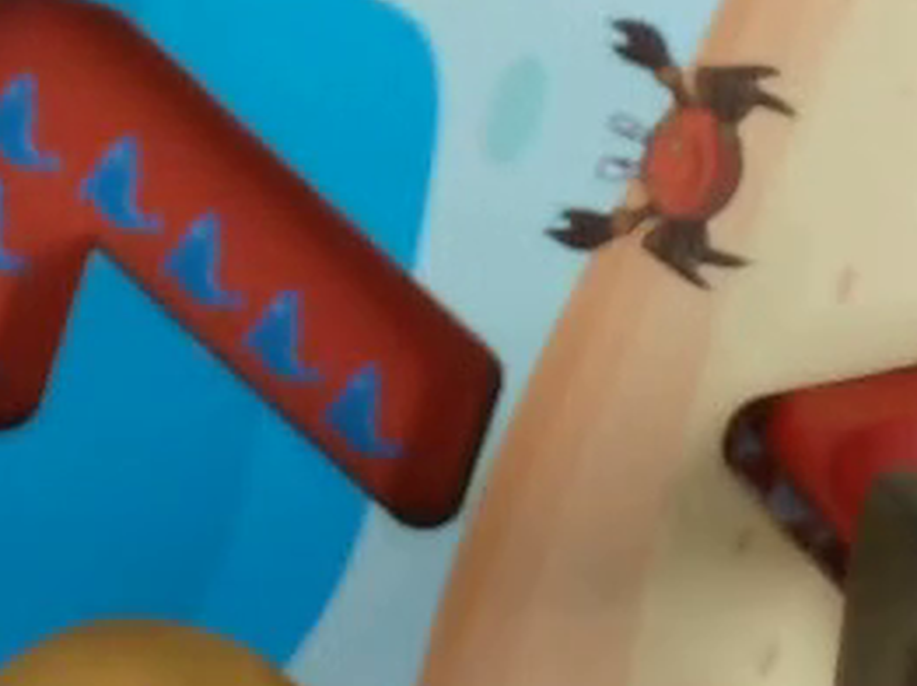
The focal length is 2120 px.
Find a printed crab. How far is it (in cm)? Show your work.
Location: (684, 173)
Opposite edges: (648, 248), (705, 68)
Size in pixels = √((705 − 648)² + (248 − 68)²) = 189 px
Physical size ≈ 1.1 cm
Depth = focal length × physical size ÷ size in pixels = 2120 × 1.1 ÷ 189 = 12.3 cm
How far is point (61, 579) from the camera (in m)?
0.12
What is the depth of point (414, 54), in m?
0.12
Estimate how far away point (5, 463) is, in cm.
12.4
